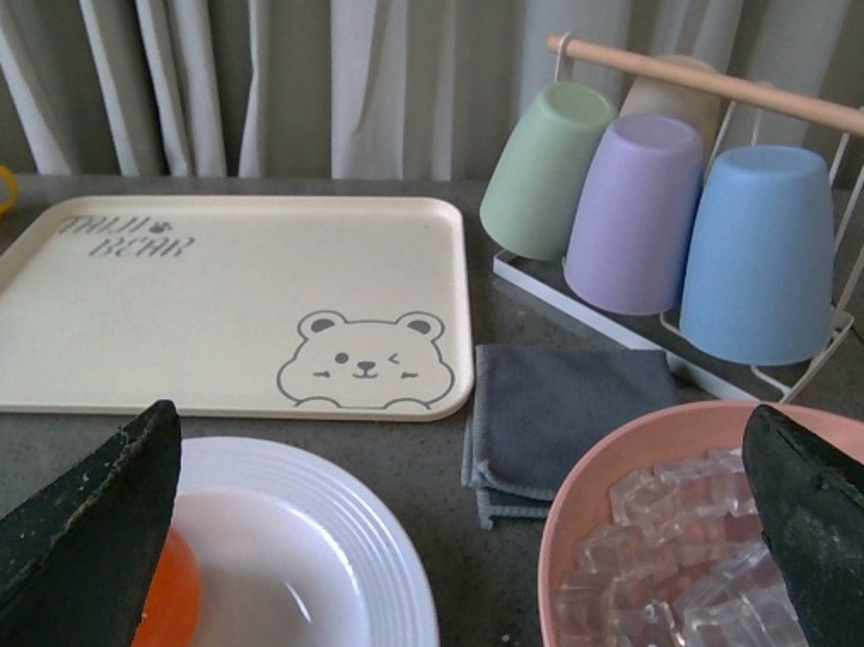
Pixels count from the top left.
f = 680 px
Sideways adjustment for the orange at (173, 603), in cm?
left 10.2

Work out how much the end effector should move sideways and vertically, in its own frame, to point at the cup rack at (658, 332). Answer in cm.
right 16.1; down 19.5

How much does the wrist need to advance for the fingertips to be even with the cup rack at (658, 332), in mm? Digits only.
301

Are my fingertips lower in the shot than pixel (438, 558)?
no

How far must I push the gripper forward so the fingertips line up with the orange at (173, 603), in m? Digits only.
0.092

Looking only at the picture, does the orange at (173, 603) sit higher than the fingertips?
no

